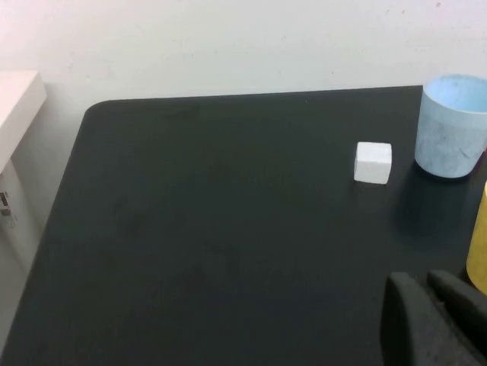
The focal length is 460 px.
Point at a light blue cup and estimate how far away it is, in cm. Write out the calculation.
Pixel: (450, 126)
Opposite edges: (450, 75), (450, 178)
Apparent span = 178 - 75 = 103 px
Real span ≈ 10.7 cm
Distance from the camera = focal length · real span / apparent span = 460 · 10.7 / 103 = 47.8 cm
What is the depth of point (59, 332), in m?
0.357
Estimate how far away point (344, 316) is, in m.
0.364
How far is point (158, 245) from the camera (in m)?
0.427
